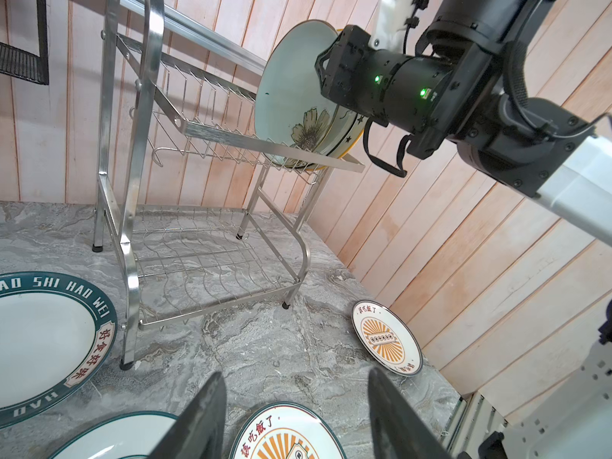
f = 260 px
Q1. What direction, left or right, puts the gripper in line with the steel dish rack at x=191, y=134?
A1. From the hand's current position, the steel dish rack at x=191, y=134 is to the left.

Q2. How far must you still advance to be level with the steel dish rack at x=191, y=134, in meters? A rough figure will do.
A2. Along the tool axis, the steel dish rack at x=191, y=134 sits beyond the tool tip by 0.17 meters.

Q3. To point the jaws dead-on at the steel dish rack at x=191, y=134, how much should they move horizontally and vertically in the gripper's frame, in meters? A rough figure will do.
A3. Aligning the claw with the steel dish rack at x=191, y=134 in the gripper's frame takes 0.09 meters to the left and 0.06 meters up.

